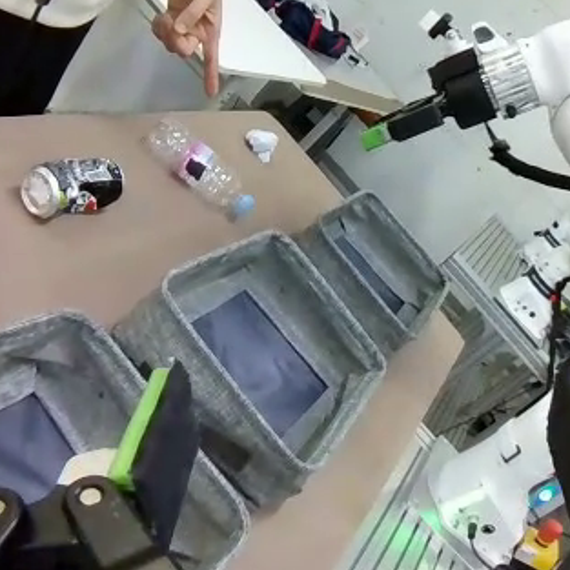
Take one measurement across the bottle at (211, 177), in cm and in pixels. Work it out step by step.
True size ~ 17.7 cm
Edge pixels: (155, 130), (250, 209)
Size in the image = sqrt((250 - 155)**2 + (209 - 130)**2) = 124 px
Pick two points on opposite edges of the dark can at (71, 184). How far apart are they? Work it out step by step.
True size ~ 5.8 cm
Edge pixels: (68, 158), (75, 213)
Size in the image = sqrt((75 - 68)**2 + (213 - 158)**2) = 55 px
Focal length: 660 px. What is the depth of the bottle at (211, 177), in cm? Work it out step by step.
Distance = focal length * true size / size in the image = 660 * 17.7 / 124 = 94.2 cm
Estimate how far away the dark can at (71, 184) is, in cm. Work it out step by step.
Distance = focal length * true size / size in the image = 660 * 5.8 / 55 = 69.6 cm
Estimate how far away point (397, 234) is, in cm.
113.9
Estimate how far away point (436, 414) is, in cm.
266.0
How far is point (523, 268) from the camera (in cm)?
262.6
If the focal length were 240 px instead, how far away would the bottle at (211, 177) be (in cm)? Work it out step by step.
Distance = focal length * true size / size in the image = 240 * 17.7 / 124 = 34.3 cm
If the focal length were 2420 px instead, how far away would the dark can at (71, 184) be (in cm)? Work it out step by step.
Distance = focal length * true size / size in the image = 2420 * 5.8 / 55 = 255.2 cm
